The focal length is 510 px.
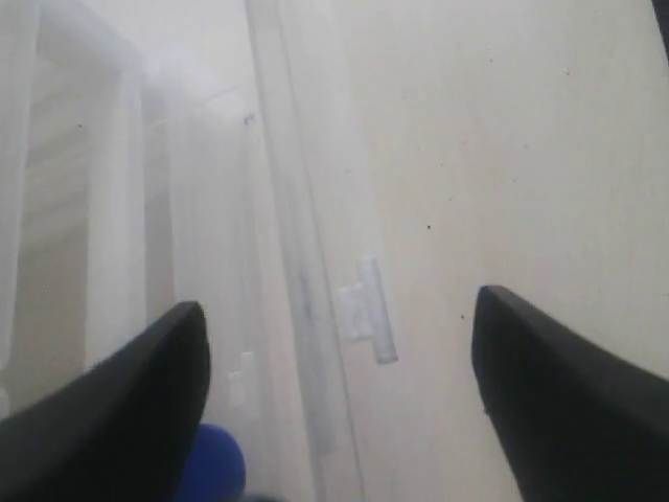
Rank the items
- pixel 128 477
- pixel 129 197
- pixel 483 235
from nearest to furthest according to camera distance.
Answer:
pixel 128 477 < pixel 483 235 < pixel 129 197

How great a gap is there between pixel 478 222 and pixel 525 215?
0.063ft

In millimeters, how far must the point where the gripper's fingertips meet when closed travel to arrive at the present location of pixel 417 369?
106

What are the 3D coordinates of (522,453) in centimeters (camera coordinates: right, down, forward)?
(3.1, 3.7, 8.6)

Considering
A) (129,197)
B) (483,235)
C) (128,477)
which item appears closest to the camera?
(128,477)

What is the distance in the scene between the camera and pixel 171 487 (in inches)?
3.90

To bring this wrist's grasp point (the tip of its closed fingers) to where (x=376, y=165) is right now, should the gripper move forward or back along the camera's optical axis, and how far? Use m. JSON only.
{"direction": "forward", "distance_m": 0.135}

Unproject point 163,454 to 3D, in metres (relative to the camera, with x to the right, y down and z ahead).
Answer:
(-0.031, 0.041, 0.094)

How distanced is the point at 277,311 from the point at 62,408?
0.589ft

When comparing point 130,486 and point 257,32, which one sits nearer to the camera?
point 130,486

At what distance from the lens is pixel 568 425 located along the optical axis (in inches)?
2.87

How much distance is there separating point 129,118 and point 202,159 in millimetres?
66

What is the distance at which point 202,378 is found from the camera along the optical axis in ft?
0.378

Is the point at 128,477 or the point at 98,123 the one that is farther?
the point at 98,123

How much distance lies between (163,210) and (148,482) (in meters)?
0.229

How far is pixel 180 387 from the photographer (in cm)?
10.1

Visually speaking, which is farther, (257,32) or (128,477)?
(257,32)

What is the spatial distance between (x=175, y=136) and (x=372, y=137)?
131 mm

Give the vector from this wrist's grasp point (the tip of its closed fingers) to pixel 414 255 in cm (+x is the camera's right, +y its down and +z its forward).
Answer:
(3.5, -1.9, 11.1)

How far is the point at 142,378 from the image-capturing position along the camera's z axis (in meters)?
0.084

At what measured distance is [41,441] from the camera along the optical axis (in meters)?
0.063

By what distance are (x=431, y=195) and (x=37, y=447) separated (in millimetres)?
197

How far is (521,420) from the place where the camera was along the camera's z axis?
8.7 cm

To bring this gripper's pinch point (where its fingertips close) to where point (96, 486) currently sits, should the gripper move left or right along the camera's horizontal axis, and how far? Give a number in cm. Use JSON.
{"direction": "left", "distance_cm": 3.2}

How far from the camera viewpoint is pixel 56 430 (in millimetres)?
66

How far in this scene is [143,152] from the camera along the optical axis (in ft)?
1.061

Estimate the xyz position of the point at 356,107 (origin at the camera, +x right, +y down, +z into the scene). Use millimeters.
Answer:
(13, -64, 274)
